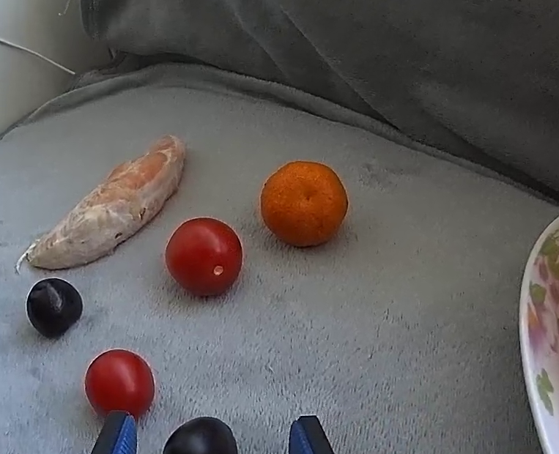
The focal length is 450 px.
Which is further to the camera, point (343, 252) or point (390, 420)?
point (343, 252)

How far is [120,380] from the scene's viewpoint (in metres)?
0.13

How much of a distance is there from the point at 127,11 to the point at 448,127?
253mm

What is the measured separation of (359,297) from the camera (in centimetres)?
17.5

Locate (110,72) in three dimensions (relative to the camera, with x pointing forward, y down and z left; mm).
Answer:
(372, -146, 145)

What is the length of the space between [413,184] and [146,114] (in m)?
0.19

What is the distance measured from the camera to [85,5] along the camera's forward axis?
0.31 m

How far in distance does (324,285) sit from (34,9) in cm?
35.0

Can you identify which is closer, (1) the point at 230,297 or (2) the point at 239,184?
(1) the point at 230,297

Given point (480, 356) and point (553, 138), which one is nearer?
point (480, 356)

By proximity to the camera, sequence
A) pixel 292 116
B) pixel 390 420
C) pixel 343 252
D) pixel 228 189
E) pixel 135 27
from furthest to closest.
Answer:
pixel 135 27
pixel 292 116
pixel 228 189
pixel 343 252
pixel 390 420

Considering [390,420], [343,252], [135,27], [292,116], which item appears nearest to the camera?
[390,420]

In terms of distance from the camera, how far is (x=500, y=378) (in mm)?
142

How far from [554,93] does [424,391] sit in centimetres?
15.6

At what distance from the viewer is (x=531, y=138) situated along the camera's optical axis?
0.21m

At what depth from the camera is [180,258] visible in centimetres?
17.3

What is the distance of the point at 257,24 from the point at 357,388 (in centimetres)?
23.6

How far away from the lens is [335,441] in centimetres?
13.0

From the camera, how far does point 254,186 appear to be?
0.23m

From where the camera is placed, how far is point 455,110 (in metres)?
0.23

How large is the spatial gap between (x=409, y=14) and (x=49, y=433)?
9.93 inches

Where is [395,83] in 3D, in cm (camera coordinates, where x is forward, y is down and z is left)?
(25.0, -8.5, -6.9)

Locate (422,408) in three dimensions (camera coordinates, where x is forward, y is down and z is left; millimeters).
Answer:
(137, 58, -50)
